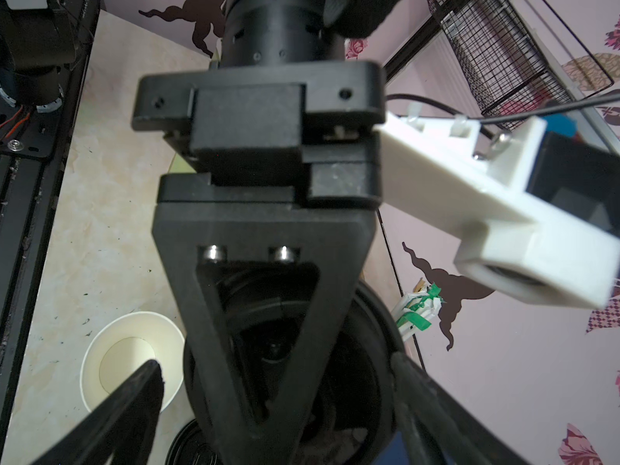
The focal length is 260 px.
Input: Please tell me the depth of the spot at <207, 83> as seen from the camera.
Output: About 0.063 m.
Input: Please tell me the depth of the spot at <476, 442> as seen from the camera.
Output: About 0.065 m.
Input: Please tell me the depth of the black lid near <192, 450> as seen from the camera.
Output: About 0.306 m.
